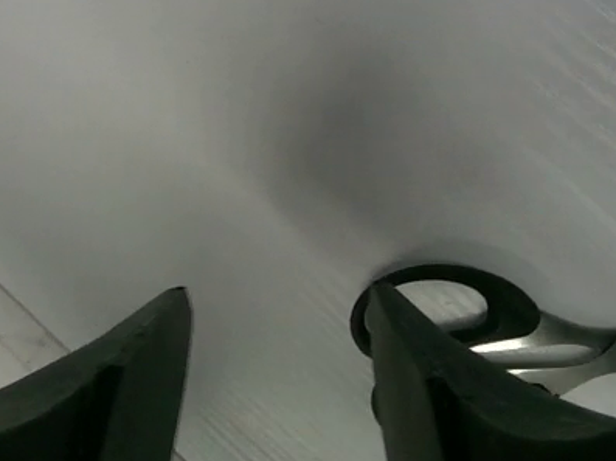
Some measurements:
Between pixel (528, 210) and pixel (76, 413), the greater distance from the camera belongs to pixel (528, 210).
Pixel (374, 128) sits 162 mm from the camera.
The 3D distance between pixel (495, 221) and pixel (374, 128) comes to 39 mm.
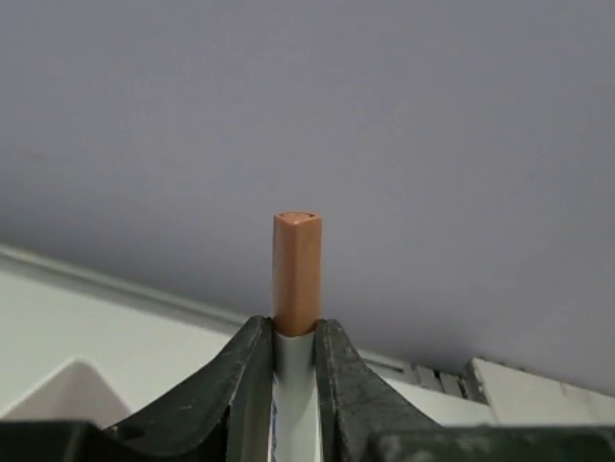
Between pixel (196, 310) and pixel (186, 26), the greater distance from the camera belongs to pixel (196, 310).
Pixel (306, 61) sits 433 mm from the camera.
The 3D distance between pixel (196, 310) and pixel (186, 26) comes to 245 mm.
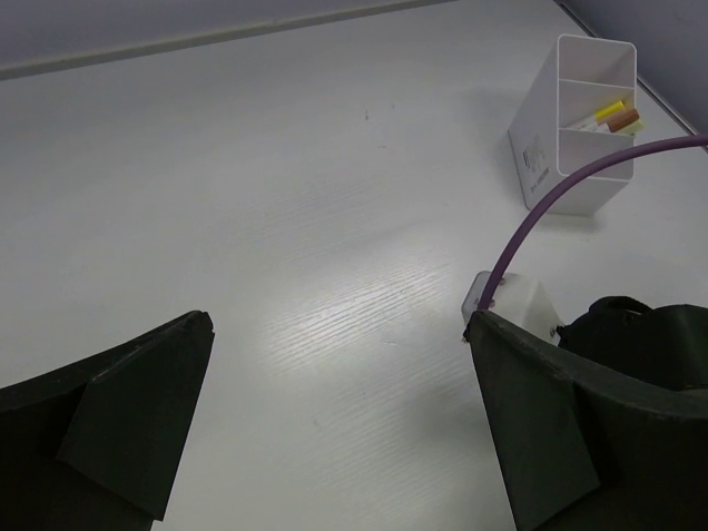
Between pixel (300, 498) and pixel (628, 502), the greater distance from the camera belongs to pixel (300, 498).
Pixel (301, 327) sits 415 mm from the camera.
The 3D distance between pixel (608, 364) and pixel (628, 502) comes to 164 mm.
